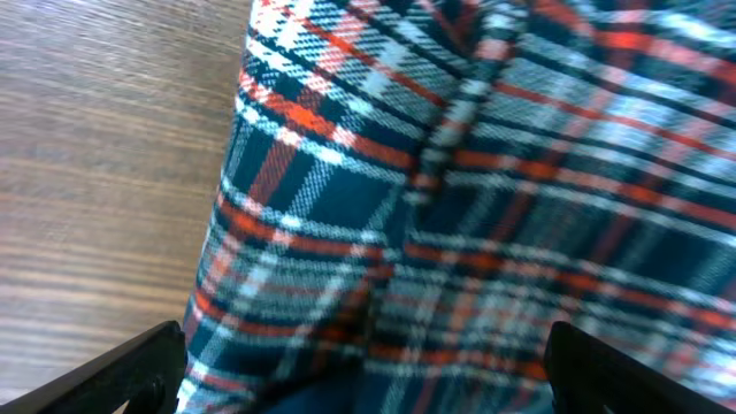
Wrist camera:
Check: the plaid cloth near (483, 197) lies to the left of the end effector?
=> No
Along the line the hand is pointing, how far ahead of the fingertips does the plaid cloth near (483, 197) lie? Round it.
=> The plaid cloth near (483, 197) is 3cm ahead.
